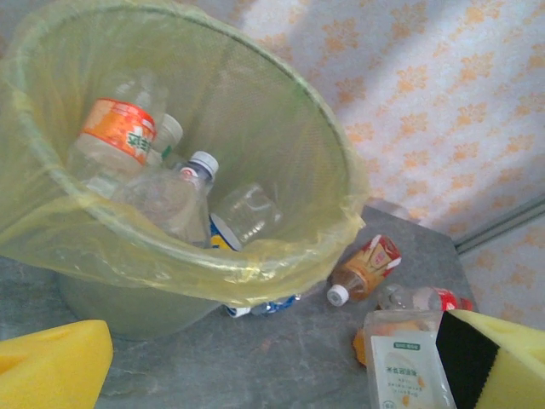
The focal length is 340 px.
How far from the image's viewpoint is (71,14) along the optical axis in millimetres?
237

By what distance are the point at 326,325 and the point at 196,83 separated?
411 mm

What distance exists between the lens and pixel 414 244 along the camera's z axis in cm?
78.7

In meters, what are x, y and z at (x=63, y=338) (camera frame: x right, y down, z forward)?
(-0.048, 0.031, 0.078)

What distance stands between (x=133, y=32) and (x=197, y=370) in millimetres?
377

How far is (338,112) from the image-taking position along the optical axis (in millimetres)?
576

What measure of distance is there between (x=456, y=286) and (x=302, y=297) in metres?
0.450

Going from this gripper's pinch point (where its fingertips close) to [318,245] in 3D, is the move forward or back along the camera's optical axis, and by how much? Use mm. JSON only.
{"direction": "forward", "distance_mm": 127}

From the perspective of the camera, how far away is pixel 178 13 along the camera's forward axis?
1.004 ft

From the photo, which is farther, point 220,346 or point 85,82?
point 220,346

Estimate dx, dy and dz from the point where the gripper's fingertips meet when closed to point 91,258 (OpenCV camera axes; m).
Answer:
(-0.098, -0.005, 0.089)

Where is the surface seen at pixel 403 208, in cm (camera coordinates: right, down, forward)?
(32.1, 0.7, 79.5)

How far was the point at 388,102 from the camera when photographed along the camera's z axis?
0.560 metres

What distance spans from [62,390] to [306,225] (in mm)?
234

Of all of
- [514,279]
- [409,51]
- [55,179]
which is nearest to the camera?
[55,179]

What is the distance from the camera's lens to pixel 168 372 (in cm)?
39.5

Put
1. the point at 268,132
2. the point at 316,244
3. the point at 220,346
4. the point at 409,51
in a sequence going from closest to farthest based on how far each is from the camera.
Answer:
the point at 316,244, the point at 268,132, the point at 220,346, the point at 409,51

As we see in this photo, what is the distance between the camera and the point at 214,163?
37.9 centimetres

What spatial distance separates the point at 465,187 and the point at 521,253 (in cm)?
22.6

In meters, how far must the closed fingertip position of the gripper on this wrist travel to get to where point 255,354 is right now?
0.404

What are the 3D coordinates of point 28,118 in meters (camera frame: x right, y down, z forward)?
(-0.128, -0.046, 0.176)

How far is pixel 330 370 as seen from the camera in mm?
502

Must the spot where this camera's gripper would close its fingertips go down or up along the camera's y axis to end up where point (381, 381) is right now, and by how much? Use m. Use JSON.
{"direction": "down", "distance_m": 0.162}

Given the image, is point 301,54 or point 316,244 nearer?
point 316,244

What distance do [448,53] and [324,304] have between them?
0.434 metres

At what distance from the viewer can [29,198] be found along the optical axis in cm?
17.5

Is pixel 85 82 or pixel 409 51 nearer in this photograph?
pixel 85 82
